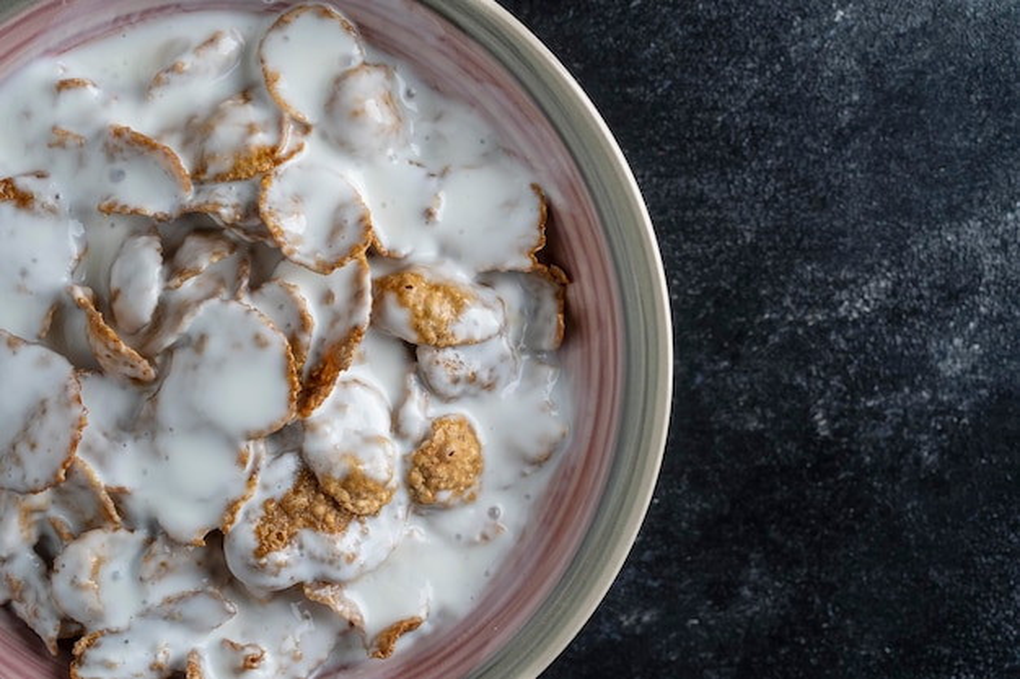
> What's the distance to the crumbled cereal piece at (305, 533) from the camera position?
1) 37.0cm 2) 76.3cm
1) 37.0cm
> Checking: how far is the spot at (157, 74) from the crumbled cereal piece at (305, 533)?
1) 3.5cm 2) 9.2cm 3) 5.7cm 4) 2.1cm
2) 9.2cm
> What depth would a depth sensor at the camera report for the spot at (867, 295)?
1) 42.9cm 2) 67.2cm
1) 42.9cm
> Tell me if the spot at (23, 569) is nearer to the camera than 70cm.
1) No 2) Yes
2) Yes
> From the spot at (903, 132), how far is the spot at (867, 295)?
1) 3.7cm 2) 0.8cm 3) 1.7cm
1) 3.7cm
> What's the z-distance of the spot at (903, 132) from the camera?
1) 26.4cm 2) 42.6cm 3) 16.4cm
2) 42.6cm
